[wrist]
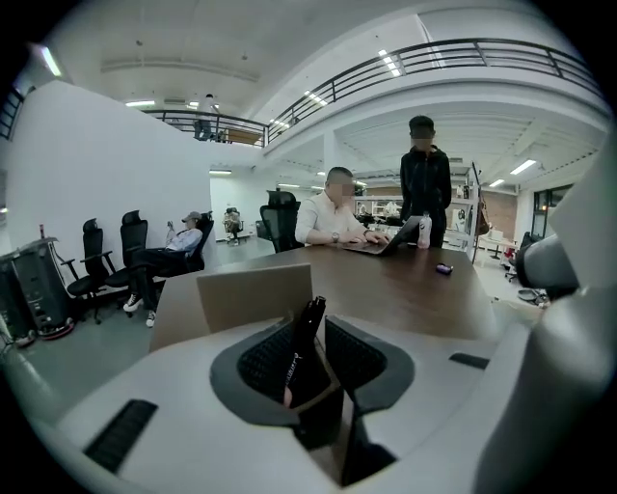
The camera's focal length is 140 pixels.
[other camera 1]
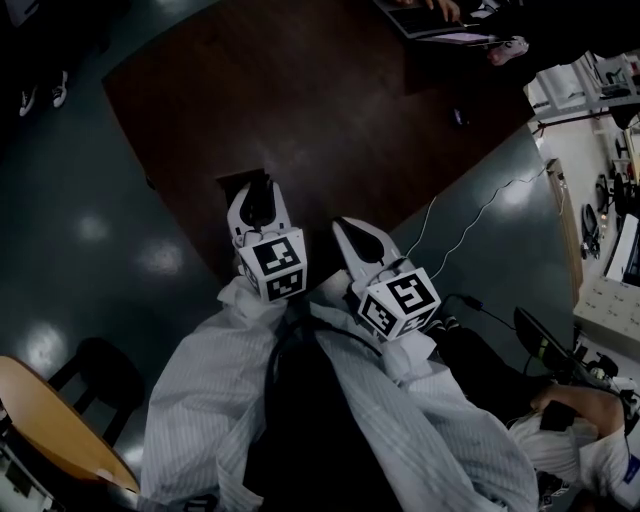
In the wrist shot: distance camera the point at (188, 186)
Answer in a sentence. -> It's 1.62 meters away.
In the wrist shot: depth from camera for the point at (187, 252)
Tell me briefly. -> Around 1.28 meters.
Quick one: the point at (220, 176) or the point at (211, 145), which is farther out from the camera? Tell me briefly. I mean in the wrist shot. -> Looks like the point at (220, 176).
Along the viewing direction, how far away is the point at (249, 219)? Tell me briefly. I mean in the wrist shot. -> Looks like 4.75 meters.
